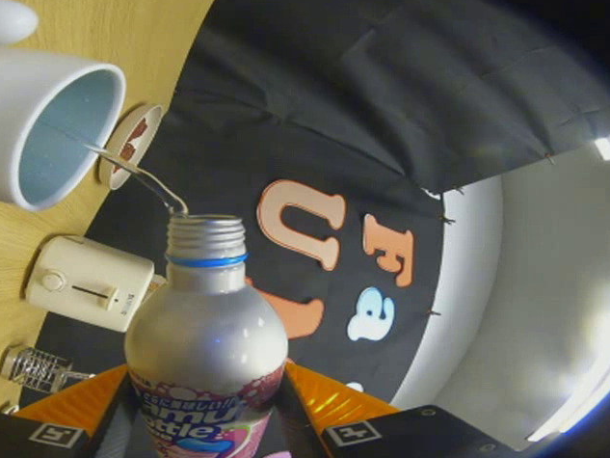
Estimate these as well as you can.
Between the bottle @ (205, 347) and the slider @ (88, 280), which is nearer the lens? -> the bottle
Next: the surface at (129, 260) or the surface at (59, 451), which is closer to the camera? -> the surface at (59, 451)
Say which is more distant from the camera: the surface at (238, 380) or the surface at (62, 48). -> the surface at (62, 48)
